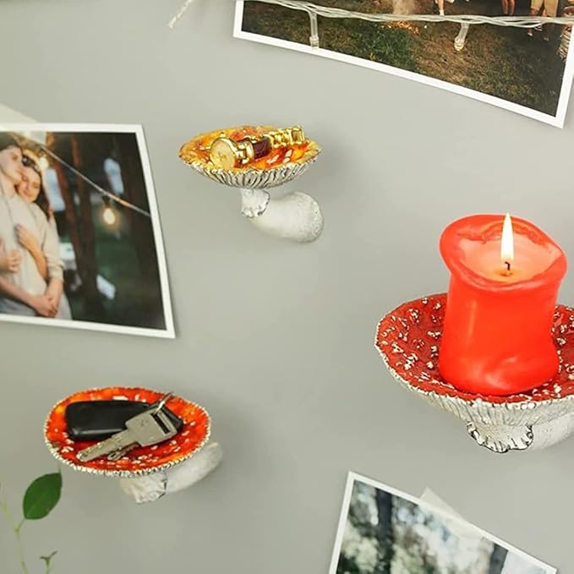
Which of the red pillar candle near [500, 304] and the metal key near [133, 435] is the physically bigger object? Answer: The red pillar candle
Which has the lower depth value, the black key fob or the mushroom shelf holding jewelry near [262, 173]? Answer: The mushroom shelf holding jewelry
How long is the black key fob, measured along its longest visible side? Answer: 2.8 in
